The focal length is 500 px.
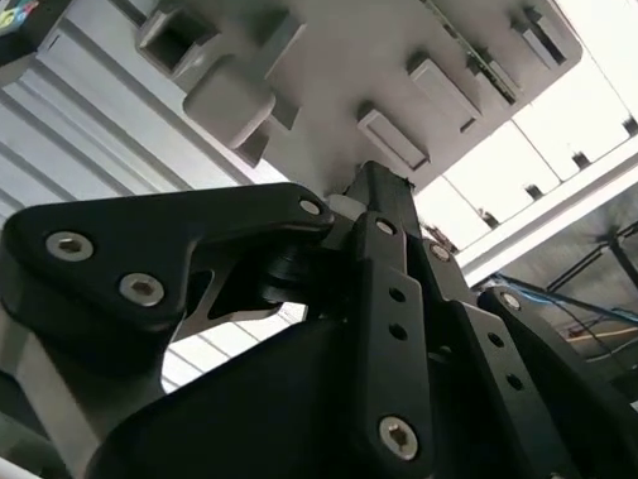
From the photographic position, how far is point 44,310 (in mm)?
73

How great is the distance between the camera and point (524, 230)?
39.2 cm

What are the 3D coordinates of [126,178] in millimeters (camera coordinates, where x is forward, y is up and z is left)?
(398, 48, 150)

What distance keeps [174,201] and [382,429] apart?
2.24 inches

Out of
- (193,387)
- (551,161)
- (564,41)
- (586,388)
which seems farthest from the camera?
(551,161)

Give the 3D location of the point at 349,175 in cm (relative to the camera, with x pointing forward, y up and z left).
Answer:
(36.9, 4.8, -2.3)

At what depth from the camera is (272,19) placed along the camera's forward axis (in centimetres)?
31.2

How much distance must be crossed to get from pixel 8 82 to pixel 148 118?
0.288 ft

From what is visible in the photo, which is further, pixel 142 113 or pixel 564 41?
pixel 142 113

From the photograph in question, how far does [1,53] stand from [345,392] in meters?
0.328

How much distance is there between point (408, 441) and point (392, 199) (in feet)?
0.304

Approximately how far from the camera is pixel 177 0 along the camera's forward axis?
0.312 metres

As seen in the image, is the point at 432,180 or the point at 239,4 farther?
the point at 432,180

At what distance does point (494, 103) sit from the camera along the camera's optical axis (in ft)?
1.068

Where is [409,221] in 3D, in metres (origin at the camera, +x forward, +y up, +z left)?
(0.140, 0.005, -0.026)

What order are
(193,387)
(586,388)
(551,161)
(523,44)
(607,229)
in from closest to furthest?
(193,387), (586,388), (523,44), (551,161), (607,229)

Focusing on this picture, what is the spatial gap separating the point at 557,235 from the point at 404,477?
4.647ft

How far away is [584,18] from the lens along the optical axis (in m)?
0.300

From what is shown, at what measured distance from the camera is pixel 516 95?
30.7 cm

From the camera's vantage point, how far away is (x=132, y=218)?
0.289 ft

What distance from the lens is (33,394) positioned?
7.9cm

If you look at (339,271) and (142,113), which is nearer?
(339,271)

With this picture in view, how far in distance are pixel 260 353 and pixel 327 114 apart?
0.930 ft
